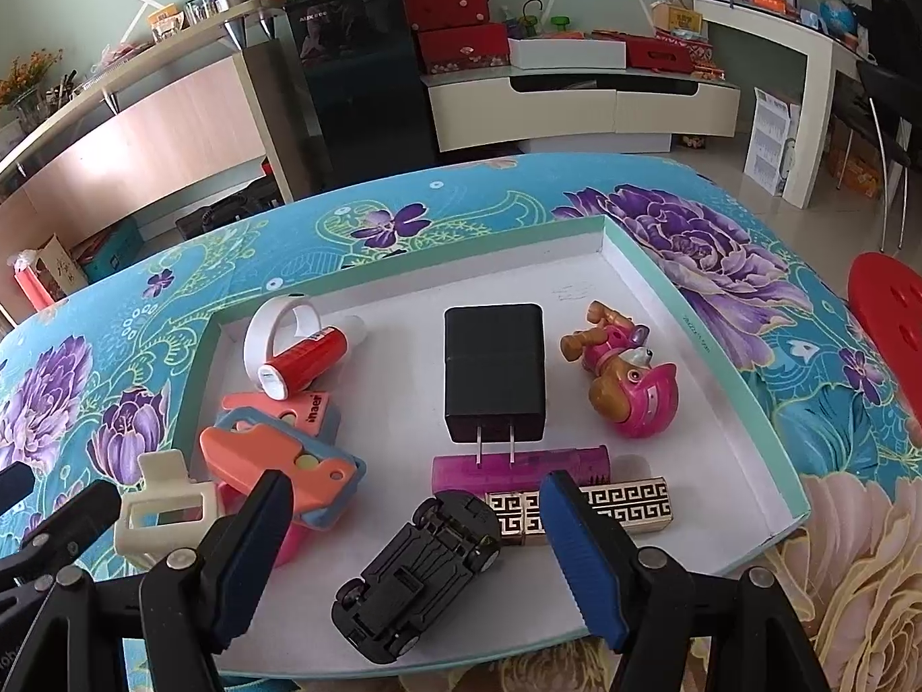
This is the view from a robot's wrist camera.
Q: How much does the black plug charger @ x=495, y=350 measure along its longest side? No need to be exact. Say it as you would aloud.
A: six centimetres
Q: Would the black plug charger @ x=495, y=350 make it through a 1.6 centimetres-wide passage? (yes/no)
A: no
Q: Which one's further back, the black plug charger @ x=495, y=350 or the black toy car @ x=382, y=612?
A: the black plug charger
